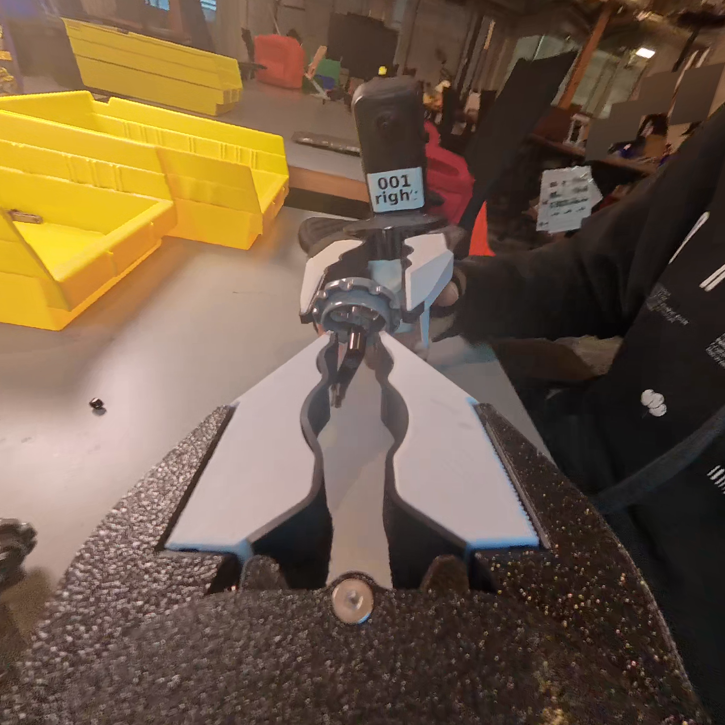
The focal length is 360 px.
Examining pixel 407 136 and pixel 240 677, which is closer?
pixel 240 677

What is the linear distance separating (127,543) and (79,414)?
22.3 centimetres

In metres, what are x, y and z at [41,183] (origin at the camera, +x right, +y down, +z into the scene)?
(-0.343, -0.191, 0.393)

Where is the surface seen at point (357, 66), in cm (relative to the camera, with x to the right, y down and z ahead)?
(-5.3, -323.7, 405.1)

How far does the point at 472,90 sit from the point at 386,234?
543.9 cm

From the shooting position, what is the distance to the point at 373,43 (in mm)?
4075

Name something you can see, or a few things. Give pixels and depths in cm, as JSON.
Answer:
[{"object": "thin axle", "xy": [349, 361], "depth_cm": 14.9}, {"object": "wheel", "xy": [352, 308], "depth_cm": 15.3}, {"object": "black pin", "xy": [96, 404], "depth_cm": 23.6}]

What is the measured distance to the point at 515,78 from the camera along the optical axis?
1120 mm

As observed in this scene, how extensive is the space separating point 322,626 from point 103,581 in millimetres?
37

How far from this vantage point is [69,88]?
73.8cm

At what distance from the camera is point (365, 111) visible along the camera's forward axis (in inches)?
9.28

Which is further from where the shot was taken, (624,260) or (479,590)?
(624,260)

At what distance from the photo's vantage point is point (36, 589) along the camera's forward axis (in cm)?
15.9

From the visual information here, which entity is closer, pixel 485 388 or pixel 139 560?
pixel 139 560

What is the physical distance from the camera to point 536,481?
0.075 meters

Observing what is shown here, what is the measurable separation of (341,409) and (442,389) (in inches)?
7.34

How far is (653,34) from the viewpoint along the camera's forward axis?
16.000ft

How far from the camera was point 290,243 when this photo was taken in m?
0.515
